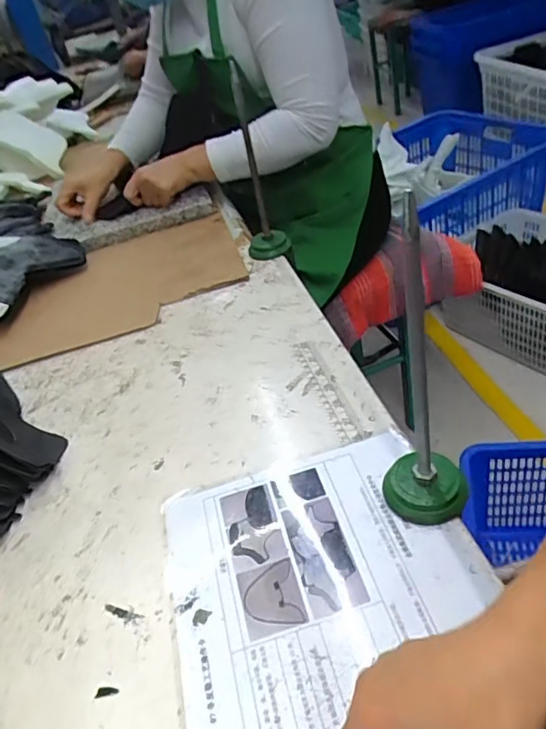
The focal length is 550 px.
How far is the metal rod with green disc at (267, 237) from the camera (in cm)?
71.6
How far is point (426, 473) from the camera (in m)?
0.32
